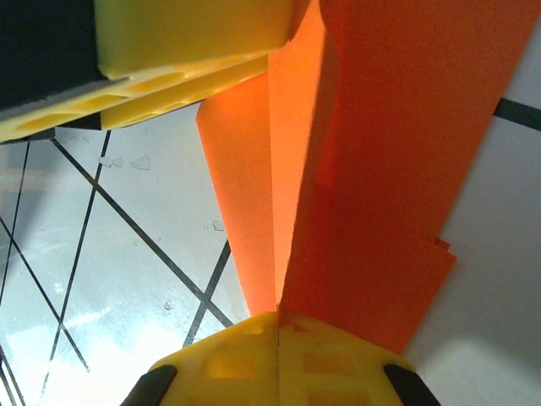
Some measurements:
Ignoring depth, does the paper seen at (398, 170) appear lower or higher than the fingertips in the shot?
In the shot, the paper seen at (398, 170) appears higher than the fingertips.
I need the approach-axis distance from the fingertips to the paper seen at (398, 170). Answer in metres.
Around 0.013 metres to go.
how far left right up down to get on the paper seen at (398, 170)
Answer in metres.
That's 0.031 metres to the right and 0.042 metres up.
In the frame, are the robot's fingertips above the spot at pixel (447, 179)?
No.
